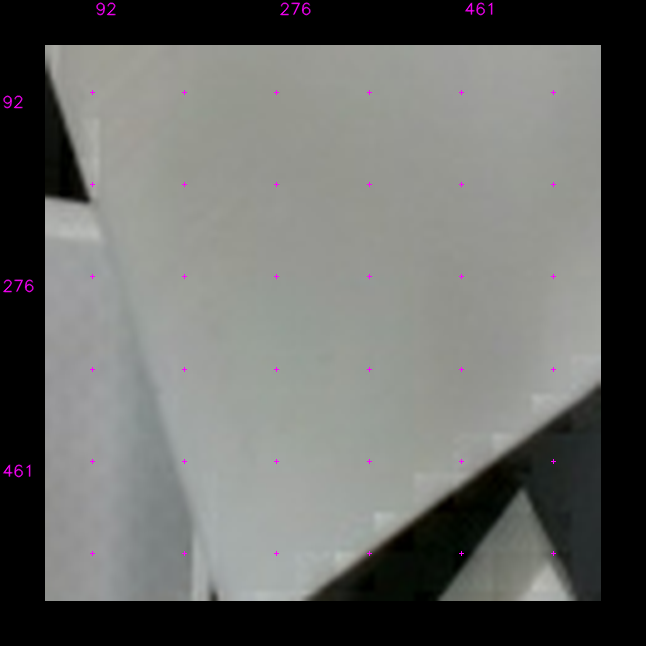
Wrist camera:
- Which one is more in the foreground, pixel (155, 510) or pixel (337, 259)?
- Pixel (337, 259)
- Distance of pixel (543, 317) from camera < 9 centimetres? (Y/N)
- N
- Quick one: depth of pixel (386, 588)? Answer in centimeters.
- 25.3 centimetres
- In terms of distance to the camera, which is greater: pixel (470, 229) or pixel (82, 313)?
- Pixel (82, 313)
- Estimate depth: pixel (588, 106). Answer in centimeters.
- 11.0 centimetres
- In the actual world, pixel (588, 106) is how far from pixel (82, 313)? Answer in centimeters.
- 16.0 centimetres
